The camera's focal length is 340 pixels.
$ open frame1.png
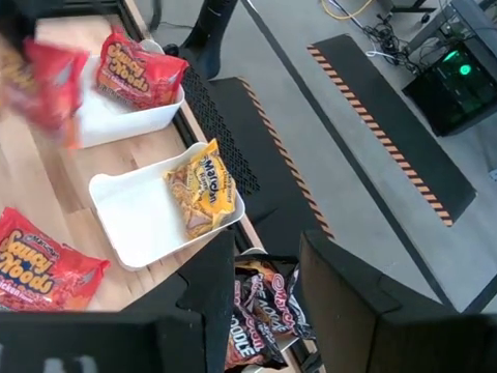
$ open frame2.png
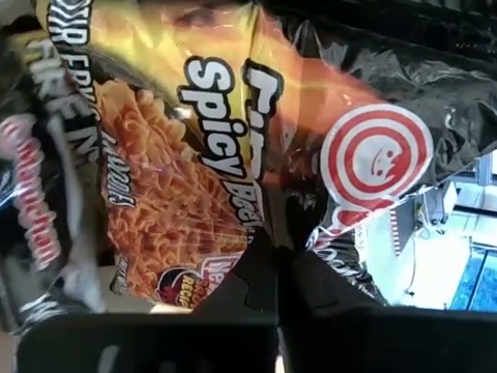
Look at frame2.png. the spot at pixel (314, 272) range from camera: 75 mm.
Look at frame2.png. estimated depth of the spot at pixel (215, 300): 61 mm.
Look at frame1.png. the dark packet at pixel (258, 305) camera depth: 434 mm.
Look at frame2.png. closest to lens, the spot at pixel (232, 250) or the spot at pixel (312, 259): The spot at pixel (312, 259).
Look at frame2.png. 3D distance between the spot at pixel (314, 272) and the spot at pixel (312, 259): 7 mm.
